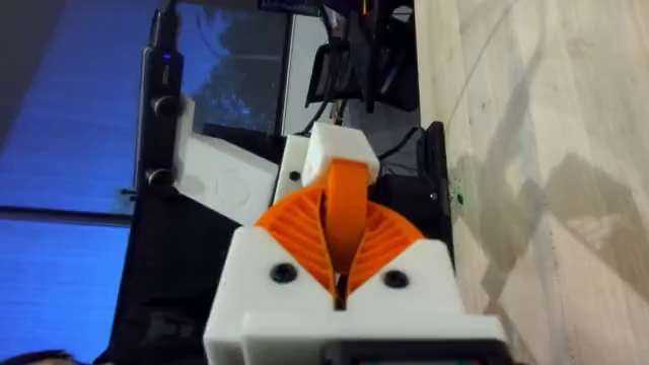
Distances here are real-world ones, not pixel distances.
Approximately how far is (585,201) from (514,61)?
0.484 ft

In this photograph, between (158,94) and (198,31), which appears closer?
(158,94)

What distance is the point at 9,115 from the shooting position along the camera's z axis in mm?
2343

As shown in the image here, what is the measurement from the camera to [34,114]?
236.3 cm

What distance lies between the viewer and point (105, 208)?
2.276 metres

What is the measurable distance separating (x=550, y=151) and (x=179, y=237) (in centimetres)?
196.2

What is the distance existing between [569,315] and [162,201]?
6.761ft

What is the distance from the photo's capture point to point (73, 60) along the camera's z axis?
97.82 inches

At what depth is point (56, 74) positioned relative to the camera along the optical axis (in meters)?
2.444

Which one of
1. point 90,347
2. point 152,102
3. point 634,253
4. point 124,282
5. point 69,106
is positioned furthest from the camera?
point 69,106

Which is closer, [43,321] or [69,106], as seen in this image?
[43,321]

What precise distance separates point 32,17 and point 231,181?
10.305 feet

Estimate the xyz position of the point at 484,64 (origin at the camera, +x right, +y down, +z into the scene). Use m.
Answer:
(0.157, -0.115, 0.376)

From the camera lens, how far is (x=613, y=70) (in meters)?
0.223

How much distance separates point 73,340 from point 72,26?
2.028 meters

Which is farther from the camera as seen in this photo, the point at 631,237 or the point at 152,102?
the point at 152,102

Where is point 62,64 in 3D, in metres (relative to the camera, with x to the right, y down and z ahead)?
(-1.775, -0.754, 2.467)

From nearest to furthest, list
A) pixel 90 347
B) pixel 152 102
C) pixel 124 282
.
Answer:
pixel 152 102 < pixel 124 282 < pixel 90 347

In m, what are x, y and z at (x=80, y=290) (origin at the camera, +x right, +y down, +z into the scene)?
(-1.422, 0.650, 2.122)

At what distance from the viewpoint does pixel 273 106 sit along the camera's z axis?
8.486 ft

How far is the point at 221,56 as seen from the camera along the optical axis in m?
2.644

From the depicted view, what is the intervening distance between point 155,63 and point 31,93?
2.802 metres

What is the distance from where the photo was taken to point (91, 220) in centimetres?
224.4
